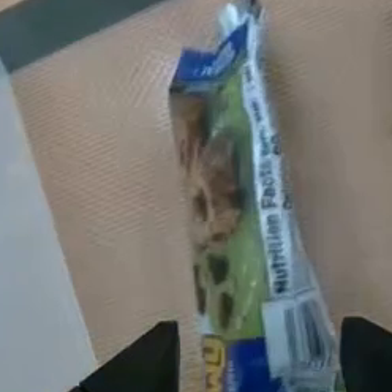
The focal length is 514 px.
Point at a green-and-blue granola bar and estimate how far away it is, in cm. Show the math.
Location: (252, 257)
Edges: (195, 280), (307, 256)
Span in the image = sqrt((307 - 195)^2 + (280 - 256)^2) = 115 px
Real span ≈ 2.8 cm
Depth = focal length * real span / span in the image = 514 * 2.8 / 115 = 12.5 cm
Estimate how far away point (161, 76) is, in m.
0.163
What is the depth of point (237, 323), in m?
0.118
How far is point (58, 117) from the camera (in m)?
0.170
